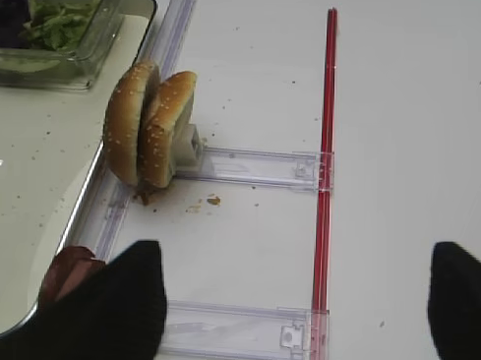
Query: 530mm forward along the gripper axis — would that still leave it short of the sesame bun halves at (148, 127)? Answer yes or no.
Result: no
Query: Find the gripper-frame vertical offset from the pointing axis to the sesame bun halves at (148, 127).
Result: You'd move 38mm down.
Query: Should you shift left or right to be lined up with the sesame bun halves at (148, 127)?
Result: Hmm, left.
